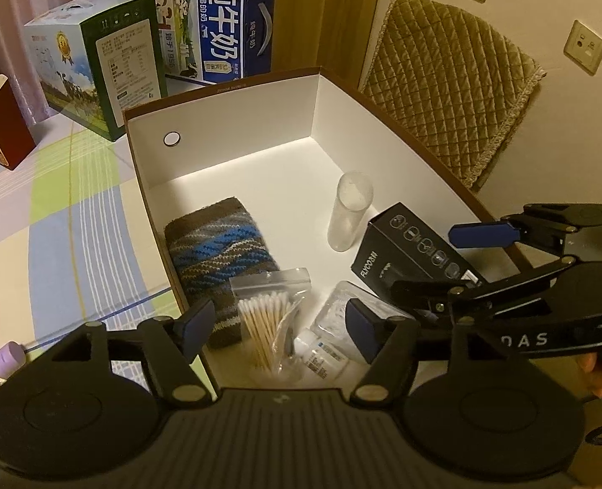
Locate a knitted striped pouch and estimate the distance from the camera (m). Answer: (214,256), 0.280 m
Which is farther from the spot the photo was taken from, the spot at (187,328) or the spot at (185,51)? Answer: The spot at (185,51).
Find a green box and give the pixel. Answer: (105,72)
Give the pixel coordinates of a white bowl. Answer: No white bowl visible.
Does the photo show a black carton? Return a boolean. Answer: True
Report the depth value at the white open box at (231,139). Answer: About 0.354 m.
